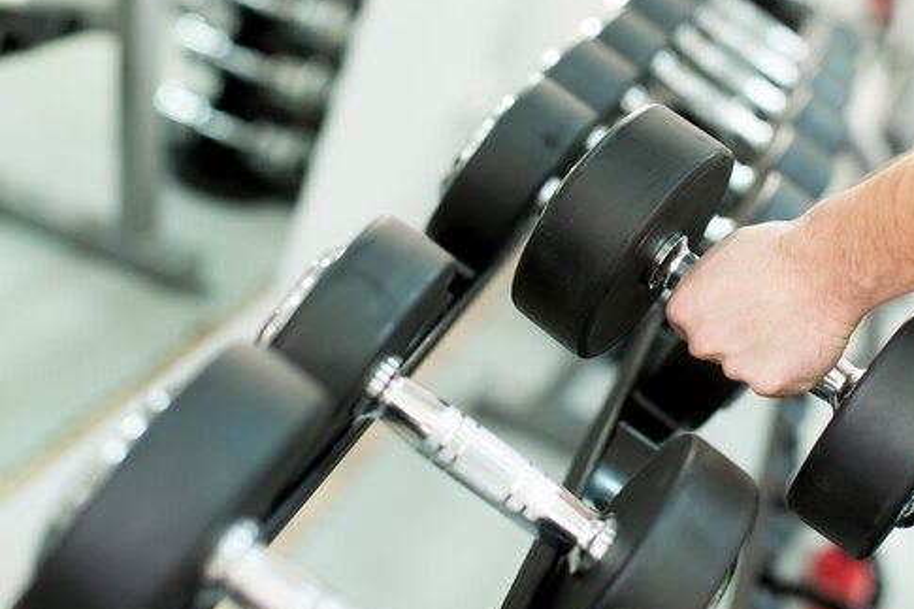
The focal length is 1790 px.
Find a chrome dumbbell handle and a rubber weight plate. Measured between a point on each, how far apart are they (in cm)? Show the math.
Chrome dumbbell handle: at (490, 468), depth ≈ 100.9 cm
Rubber weight plate: at (896, 427), depth ≈ 102.9 cm
Offset in the image plane ≈ 23.4 cm
Depth offset = 102.9 − 100.9 = 2.0 cm
Straight-line distance = √(offset in the image plane² + depth offset²) = √(23.4² + 2.0²) = 23.5 cm
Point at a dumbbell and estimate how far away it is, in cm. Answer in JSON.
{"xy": [592, 543], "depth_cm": 99.1}
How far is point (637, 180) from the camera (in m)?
1.047
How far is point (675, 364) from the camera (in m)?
1.263
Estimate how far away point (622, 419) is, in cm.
130.1
